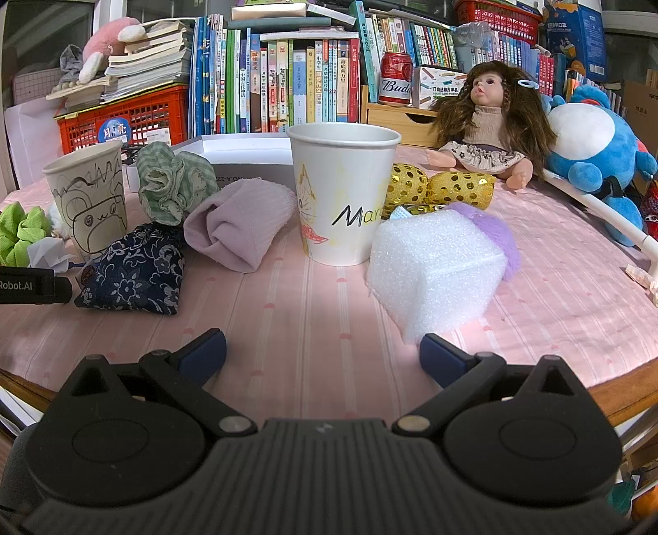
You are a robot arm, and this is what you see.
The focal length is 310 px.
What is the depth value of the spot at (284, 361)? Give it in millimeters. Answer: 143 mm
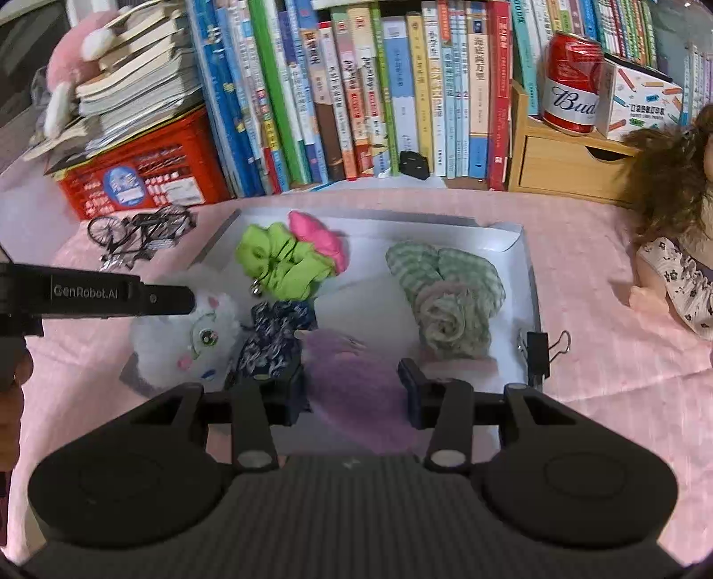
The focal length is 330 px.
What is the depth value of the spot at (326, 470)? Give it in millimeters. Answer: 53 mm
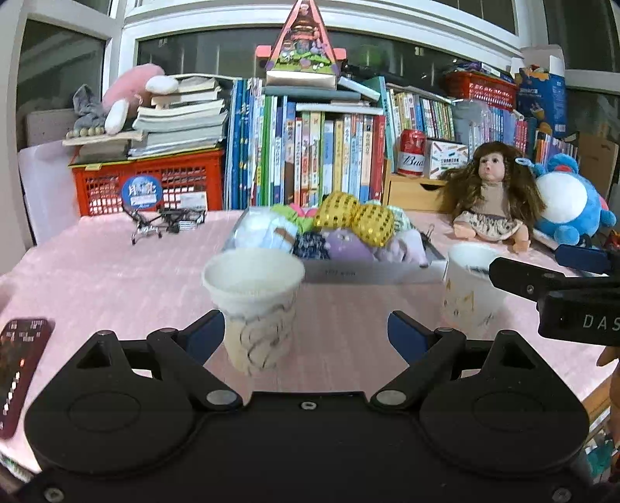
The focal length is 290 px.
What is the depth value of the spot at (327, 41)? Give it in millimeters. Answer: 583 mm
